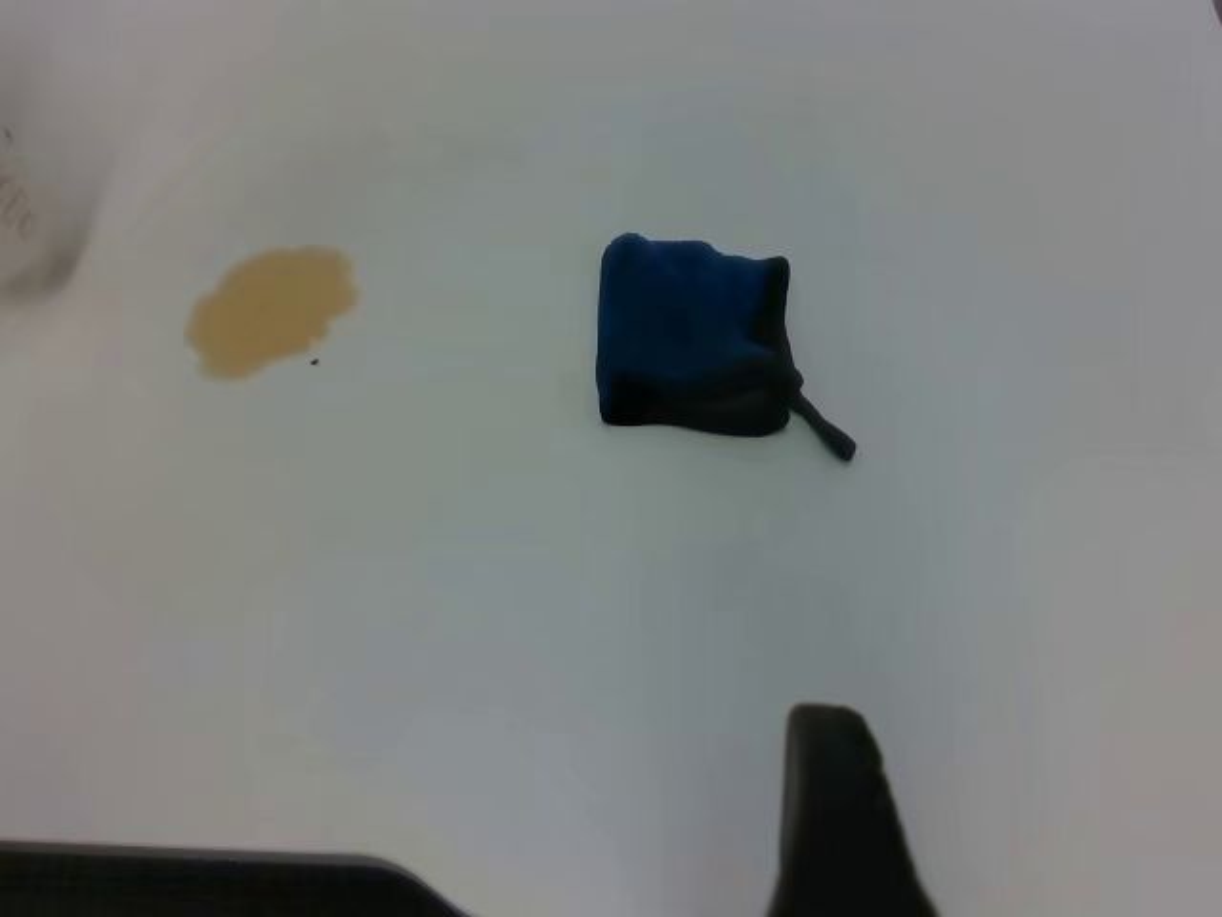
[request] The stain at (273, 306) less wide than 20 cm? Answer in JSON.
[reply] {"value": true}
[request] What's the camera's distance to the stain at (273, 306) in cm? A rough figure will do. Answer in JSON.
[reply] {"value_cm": 62}
